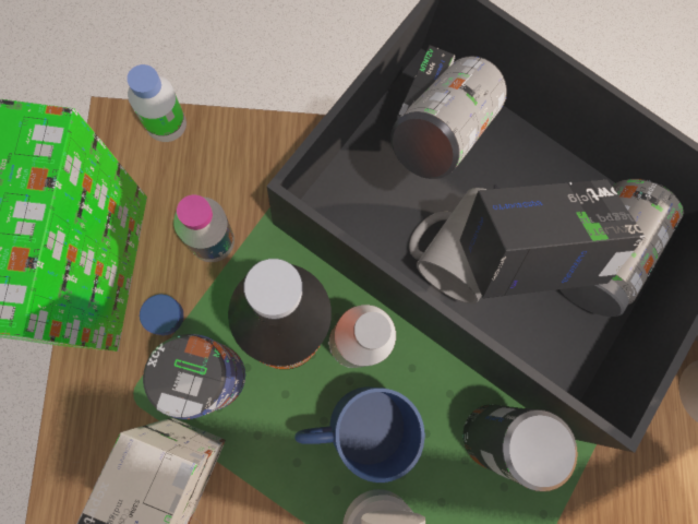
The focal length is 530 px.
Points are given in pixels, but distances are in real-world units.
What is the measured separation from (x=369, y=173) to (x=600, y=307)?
0.29 m

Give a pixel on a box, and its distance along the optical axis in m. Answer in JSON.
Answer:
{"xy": [63, 229], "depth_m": 0.402}

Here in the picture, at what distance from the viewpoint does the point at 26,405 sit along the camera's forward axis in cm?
116.6

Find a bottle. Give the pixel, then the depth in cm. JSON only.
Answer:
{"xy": [204, 228], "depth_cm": 49.6}

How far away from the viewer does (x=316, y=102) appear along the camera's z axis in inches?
54.71

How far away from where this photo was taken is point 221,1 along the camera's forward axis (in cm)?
142.7

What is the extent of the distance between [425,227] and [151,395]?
340mm

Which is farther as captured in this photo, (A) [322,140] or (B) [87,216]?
(A) [322,140]

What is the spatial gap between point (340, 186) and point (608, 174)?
1.066 ft

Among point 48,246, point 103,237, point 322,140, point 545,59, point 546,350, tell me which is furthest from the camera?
point 546,350

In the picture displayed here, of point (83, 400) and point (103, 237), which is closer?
point (103, 237)

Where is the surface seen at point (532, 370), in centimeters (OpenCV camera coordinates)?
(16.2, 9.6, 46.8)

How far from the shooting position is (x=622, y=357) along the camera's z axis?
0.56m

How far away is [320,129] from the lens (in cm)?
49.8

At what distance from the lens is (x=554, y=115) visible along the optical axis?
614 millimetres

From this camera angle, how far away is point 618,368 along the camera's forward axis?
556mm

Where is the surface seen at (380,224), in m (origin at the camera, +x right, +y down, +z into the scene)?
(0.036, -0.043, 0.607)

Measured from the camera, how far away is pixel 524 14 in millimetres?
1510

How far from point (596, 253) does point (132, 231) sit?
45.1cm
